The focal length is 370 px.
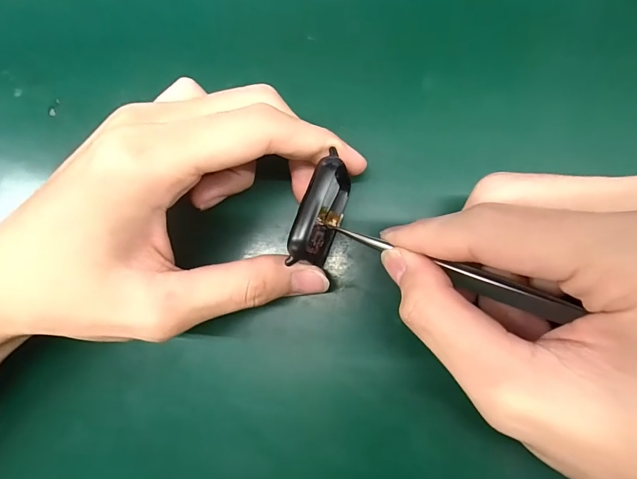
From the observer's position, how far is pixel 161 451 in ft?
0.59

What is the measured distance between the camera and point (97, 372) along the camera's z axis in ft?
0.59

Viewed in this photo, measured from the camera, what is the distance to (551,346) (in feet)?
0.36

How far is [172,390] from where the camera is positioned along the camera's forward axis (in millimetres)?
179

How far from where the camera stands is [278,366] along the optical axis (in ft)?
0.58

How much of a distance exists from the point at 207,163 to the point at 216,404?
11.7 centimetres

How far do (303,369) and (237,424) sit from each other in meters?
0.04

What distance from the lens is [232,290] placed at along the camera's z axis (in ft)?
0.47

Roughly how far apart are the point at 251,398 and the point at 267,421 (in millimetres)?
13

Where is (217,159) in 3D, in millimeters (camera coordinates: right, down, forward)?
(-35, -28, 130)

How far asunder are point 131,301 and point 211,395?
70mm

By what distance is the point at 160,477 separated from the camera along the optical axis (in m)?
0.18

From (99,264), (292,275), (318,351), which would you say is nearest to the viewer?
(99,264)

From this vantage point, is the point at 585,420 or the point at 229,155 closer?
the point at 585,420

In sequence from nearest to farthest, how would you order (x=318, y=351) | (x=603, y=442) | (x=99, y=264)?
(x=603, y=442) → (x=99, y=264) → (x=318, y=351)

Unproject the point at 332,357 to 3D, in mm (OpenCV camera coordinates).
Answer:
(7, 56, 176)

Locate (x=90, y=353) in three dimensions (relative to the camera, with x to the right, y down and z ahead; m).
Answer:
(-0.110, 0.055, 0.180)

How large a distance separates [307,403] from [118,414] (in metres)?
0.09

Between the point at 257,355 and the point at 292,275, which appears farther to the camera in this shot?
the point at 257,355

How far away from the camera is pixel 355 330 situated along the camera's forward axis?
17.6 centimetres

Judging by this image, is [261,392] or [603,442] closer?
[603,442]

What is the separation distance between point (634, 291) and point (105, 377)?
20.8cm

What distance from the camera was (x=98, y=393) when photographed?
7.20 inches
